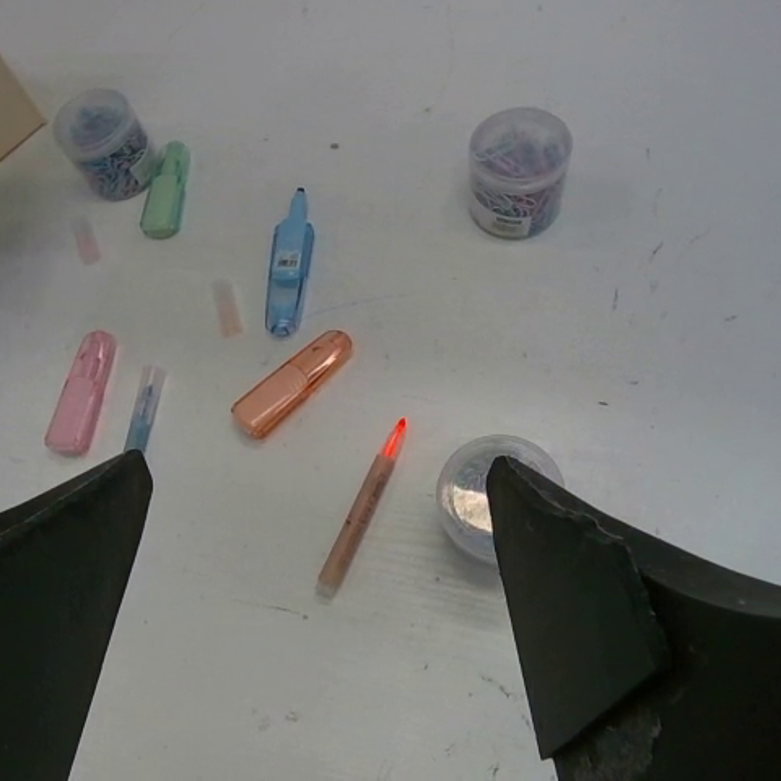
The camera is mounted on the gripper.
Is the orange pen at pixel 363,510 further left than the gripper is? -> No
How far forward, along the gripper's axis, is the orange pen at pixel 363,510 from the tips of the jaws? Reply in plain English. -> I'd say 92 millimetres.
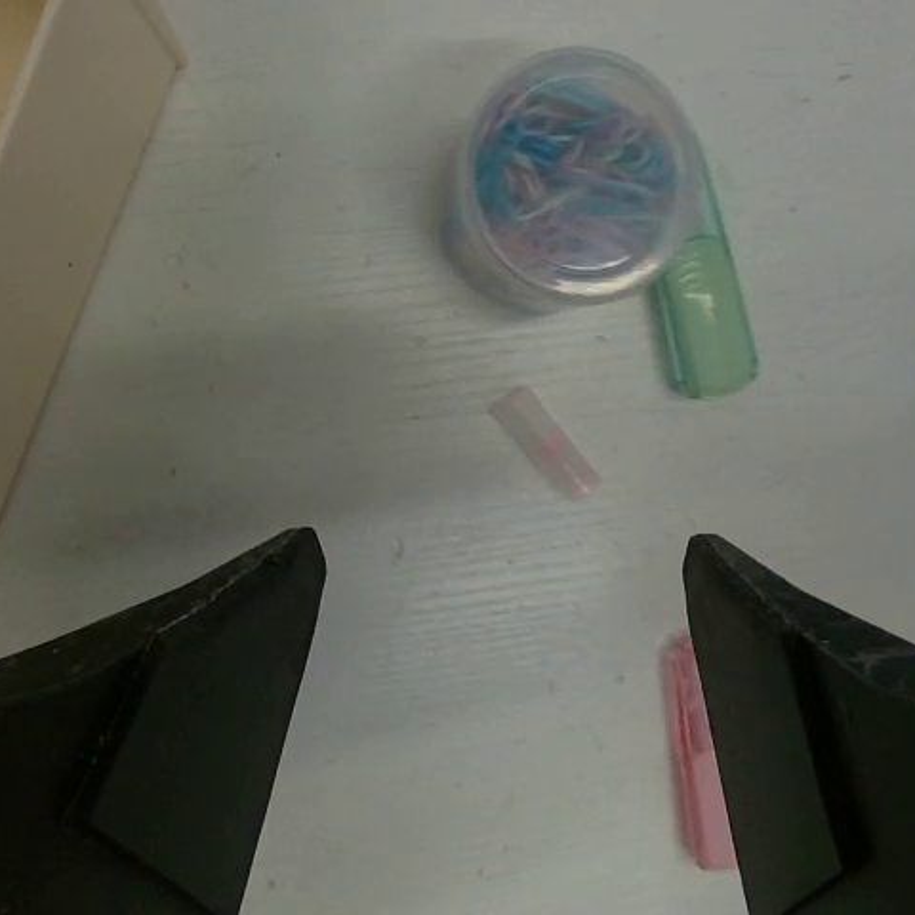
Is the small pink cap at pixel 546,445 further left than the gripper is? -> No
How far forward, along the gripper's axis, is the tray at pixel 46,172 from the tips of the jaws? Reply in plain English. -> I'd say 62 millimetres.
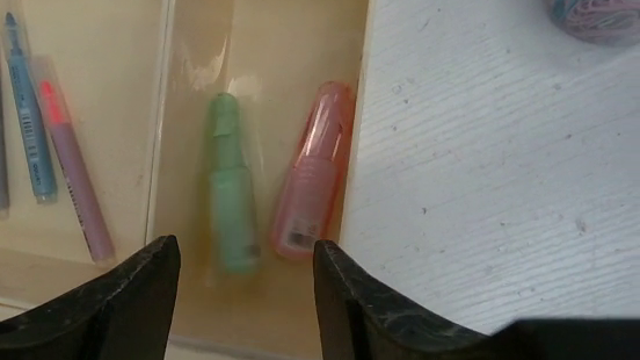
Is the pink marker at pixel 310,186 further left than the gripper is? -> No
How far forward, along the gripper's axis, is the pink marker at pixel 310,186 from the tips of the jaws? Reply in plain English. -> I'd say 58 millimetres.
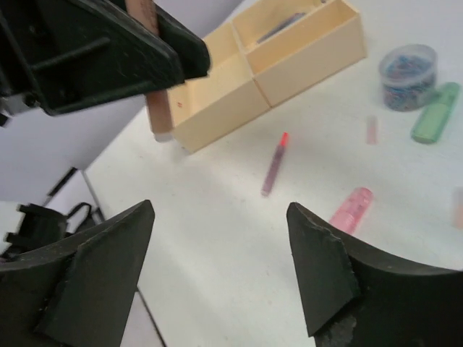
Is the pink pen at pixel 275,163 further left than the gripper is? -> No
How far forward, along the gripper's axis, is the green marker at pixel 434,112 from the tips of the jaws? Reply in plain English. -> I'd say 181 millimetres.
